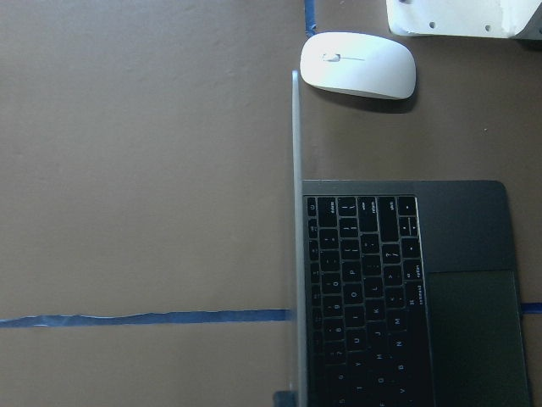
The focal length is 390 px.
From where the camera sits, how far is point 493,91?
0.395 meters

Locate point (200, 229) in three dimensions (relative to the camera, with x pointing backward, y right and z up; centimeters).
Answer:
(-34.7, -6.3, -2.1)

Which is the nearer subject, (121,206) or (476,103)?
(121,206)

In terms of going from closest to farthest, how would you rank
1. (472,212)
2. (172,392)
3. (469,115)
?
(172,392), (472,212), (469,115)

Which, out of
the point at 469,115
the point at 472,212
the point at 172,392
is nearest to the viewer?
the point at 172,392

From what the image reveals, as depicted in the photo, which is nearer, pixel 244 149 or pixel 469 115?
pixel 244 149

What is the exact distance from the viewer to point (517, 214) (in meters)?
0.373

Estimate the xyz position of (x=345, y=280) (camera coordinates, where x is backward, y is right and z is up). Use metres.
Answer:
(-0.332, 0.063, -0.063)

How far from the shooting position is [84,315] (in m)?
0.328

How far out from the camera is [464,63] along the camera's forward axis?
1.303 feet

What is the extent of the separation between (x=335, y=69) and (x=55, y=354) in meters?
0.342

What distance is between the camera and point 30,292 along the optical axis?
1.071ft

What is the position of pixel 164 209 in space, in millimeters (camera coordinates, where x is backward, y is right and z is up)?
(-347, -94, -3)

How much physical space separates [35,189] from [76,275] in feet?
0.272

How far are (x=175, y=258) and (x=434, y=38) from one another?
13.12 inches

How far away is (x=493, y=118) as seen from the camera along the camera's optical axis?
0.390 m

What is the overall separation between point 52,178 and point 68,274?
0.084 m

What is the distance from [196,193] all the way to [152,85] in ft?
0.360

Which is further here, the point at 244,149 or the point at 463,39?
the point at 463,39

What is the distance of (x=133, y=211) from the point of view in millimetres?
344

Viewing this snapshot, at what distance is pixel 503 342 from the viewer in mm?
338

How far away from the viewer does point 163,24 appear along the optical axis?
1.229 ft

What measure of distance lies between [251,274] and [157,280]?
81 mm
